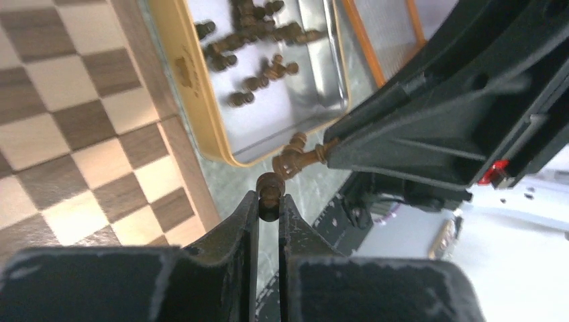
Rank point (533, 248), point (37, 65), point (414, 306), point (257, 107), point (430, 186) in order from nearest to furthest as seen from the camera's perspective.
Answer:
point (414, 306) → point (37, 65) → point (257, 107) → point (430, 186) → point (533, 248)

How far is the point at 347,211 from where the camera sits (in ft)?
1.50

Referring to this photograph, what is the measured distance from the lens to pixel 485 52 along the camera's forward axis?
122 millimetres

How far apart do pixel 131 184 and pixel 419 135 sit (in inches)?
8.02

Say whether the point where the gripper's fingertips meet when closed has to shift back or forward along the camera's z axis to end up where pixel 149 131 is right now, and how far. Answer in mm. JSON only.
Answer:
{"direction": "forward", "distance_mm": 78}

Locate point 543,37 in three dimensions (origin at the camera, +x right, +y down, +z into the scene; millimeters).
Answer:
(94, -46, 104)

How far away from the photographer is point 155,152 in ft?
0.76

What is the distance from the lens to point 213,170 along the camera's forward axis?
0.30m

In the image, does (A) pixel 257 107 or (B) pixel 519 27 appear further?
(A) pixel 257 107

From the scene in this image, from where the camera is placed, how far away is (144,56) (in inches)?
8.65

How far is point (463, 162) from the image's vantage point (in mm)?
158

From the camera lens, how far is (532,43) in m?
0.11

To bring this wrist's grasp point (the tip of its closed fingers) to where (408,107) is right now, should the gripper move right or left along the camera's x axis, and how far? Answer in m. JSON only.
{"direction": "right", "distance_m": 0.067}

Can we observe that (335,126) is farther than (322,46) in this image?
No

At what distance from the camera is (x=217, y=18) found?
0.921ft

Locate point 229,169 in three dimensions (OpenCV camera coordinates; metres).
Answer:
(-0.059, 0.007, 0.312)

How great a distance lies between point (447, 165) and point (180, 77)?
216 millimetres

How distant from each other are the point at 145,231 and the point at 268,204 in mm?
156

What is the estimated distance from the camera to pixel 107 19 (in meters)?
0.20

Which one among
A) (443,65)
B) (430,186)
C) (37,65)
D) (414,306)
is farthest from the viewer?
(430,186)

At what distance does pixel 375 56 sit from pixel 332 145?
340mm

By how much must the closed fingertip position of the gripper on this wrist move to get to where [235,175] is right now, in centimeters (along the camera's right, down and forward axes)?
(-4.6, -0.4, 16.9)

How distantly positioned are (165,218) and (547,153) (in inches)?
10.02

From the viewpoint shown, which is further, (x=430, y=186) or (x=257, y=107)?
(x=430, y=186)

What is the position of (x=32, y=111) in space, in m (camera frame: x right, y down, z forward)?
(-0.157, -0.032, 0.179)

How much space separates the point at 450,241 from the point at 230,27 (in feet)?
2.86

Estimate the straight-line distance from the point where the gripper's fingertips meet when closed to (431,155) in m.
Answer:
0.09
